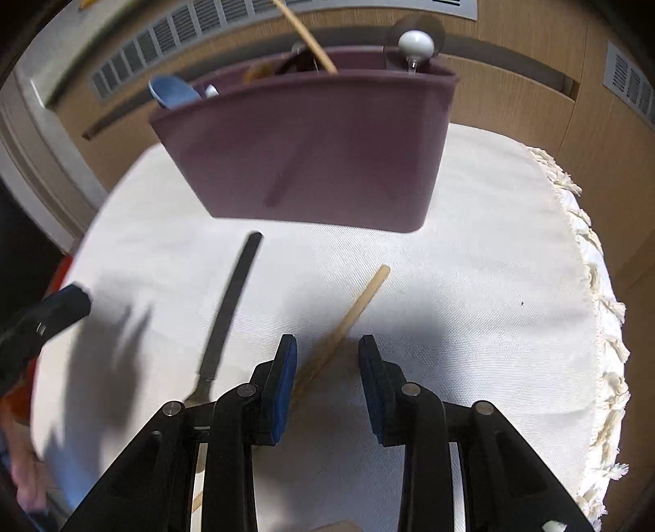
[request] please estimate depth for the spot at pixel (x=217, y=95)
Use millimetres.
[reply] The camera is 94 millimetres from the spot at pixel (x=217, y=95).
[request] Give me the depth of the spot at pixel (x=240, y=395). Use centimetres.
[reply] Its depth is about 7 centimetres.
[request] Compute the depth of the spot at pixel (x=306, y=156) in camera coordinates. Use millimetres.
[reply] About 124 millimetres.
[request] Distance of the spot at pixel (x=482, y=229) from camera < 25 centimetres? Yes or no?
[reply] yes
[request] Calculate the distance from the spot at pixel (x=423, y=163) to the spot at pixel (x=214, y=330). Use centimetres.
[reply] It's about 15 centimetres.
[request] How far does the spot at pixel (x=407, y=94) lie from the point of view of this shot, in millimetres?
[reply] The camera is 81 millimetres from the spot at pixel (x=407, y=94).
